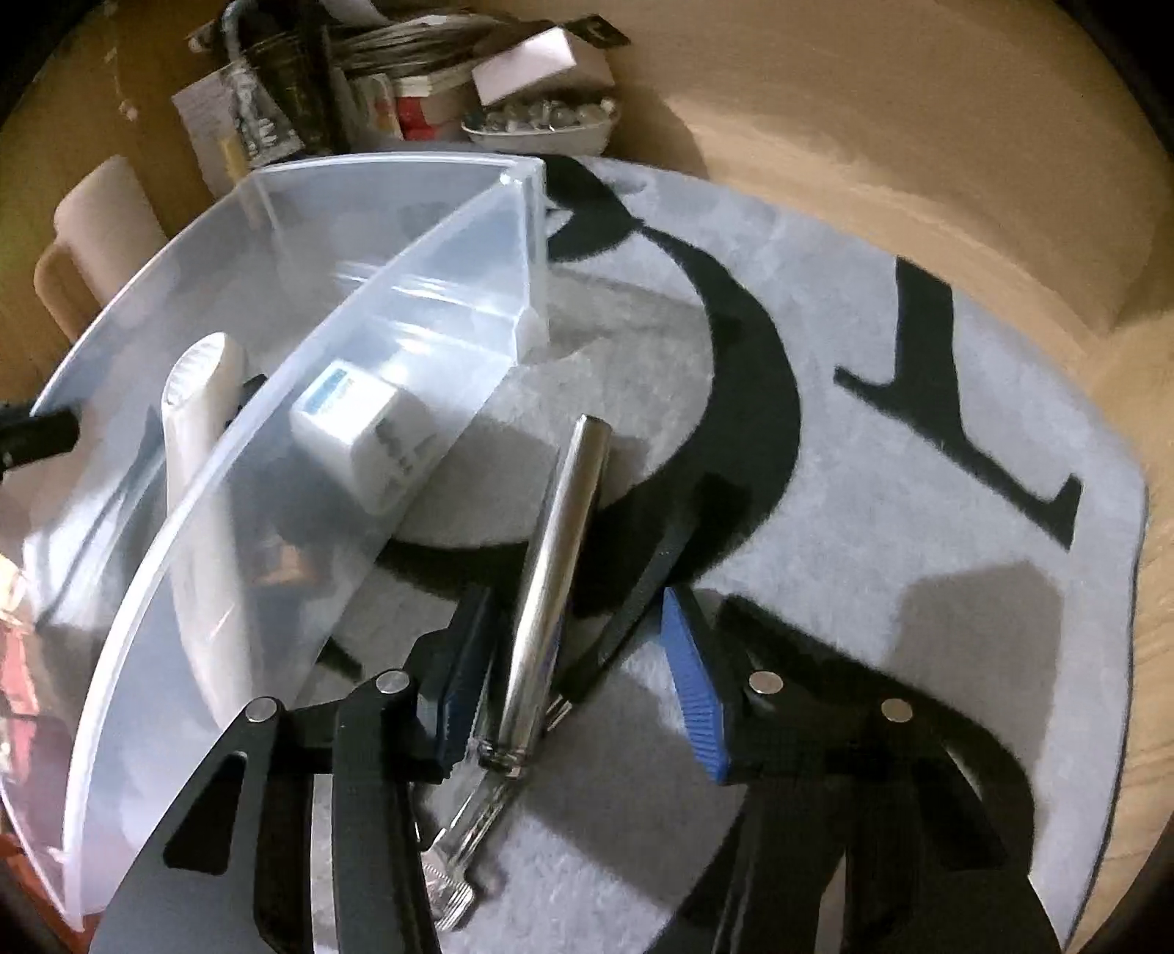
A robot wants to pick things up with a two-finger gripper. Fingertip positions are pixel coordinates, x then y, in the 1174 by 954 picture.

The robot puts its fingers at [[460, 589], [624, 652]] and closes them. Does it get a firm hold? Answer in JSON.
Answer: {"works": true}

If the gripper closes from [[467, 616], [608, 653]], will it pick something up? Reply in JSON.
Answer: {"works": true}

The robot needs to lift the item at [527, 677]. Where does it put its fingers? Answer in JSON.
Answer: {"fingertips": [[486, 569], [616, 599]]}

